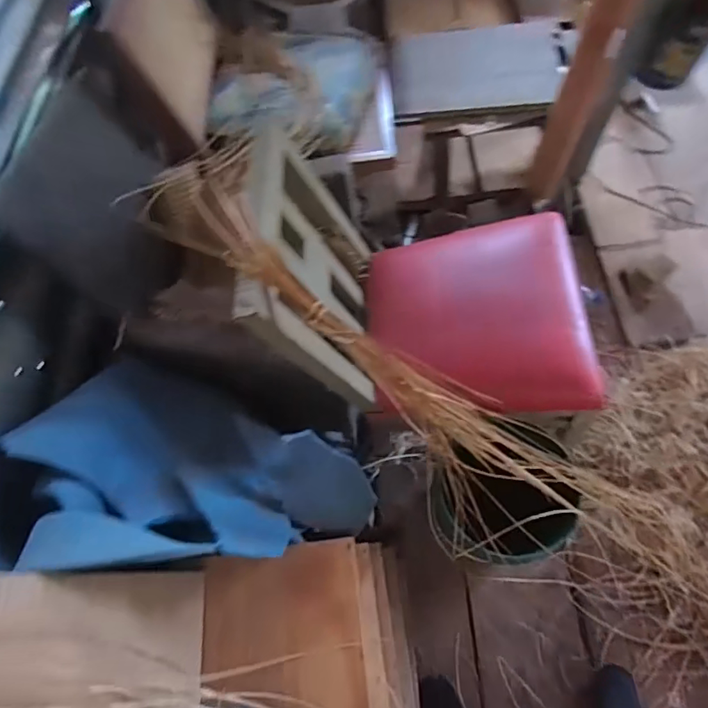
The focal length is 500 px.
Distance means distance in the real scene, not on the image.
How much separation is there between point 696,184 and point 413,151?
3.267 feet

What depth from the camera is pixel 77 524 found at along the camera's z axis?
32.87 inches

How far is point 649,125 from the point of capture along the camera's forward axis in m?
1.773

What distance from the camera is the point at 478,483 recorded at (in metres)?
0.924

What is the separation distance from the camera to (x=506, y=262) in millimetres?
1147

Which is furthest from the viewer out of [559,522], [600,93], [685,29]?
[600,93]

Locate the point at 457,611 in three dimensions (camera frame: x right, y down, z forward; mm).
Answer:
(251, 623, 1221)

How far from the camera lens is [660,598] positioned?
3.814ft

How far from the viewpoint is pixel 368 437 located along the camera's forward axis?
1.368m

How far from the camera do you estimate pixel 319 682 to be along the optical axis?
2.939ft

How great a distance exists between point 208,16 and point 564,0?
1.682m

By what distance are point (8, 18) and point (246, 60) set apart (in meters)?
0.556

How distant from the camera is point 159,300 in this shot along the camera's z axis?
1105mm

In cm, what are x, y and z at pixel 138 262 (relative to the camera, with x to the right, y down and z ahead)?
(-43.3, -18.5, 101.4)

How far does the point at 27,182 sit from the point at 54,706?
2.663 ft

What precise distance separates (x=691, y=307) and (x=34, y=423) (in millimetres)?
1733

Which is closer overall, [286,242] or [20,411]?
[286,242]

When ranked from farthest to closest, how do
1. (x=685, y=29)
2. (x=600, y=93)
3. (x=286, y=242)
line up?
(x=600, y=93), (x=685, y=29), (x=286, y=242)

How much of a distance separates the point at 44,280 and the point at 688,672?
5.261ft

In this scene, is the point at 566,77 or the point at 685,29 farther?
the point at 566,77

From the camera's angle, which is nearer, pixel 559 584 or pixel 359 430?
pixel 559 584

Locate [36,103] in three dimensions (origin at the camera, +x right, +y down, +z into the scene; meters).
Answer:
(-0.666, -0.525, 1.056)

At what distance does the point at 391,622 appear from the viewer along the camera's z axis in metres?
1.066
